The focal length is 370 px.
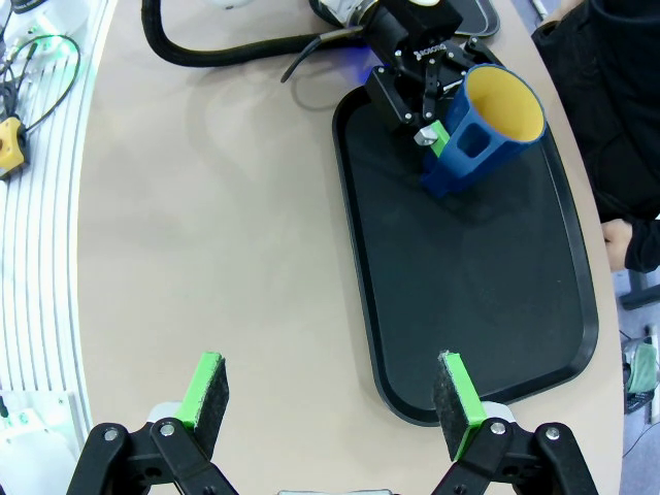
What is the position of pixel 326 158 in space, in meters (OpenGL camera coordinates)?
(-0.006, 0.096, -0.362)

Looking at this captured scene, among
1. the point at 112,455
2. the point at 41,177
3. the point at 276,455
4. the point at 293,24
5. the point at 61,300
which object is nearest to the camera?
the point at 112,455

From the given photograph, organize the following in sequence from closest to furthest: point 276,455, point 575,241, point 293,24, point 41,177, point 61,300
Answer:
point 276,455 < point 575,241 < point 293,24 < point 61,300 < point 41,177

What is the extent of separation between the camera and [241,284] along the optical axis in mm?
331

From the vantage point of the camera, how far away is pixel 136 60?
36.8 cm

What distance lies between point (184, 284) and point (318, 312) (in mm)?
127

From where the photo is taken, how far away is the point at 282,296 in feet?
1.090

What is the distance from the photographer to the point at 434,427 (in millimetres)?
322

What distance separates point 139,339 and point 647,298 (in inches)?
69.34

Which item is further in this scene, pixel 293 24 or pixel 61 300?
pixel 61 300

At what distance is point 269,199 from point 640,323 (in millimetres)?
1798

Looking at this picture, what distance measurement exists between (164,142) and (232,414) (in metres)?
0.277

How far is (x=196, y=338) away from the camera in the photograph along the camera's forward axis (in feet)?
1.043

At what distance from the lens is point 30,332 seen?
42.3cm

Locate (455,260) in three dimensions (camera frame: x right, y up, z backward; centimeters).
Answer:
(12.0, -0.5, -35.1)

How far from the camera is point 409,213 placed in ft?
1.166

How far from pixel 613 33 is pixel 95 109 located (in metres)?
0.638

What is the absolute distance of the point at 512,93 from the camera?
27.9 centimetres

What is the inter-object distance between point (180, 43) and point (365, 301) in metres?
0.369

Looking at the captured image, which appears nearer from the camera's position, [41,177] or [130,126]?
[130,126]

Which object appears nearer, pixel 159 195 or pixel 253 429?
pixel 253 429

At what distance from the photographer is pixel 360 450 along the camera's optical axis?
12.26 inches

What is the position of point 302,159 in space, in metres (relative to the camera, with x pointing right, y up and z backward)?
(-0.029, 0.094, -0.359)
